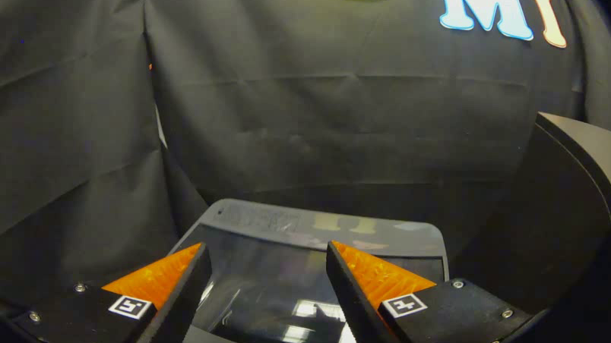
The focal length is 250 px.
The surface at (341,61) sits 630 mm from the camera.
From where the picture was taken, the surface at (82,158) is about 443 mm away.
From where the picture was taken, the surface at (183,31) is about 532 mm away.
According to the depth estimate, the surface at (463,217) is 820 mm from the camera.
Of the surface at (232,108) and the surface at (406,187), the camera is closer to the surface at (232,108).
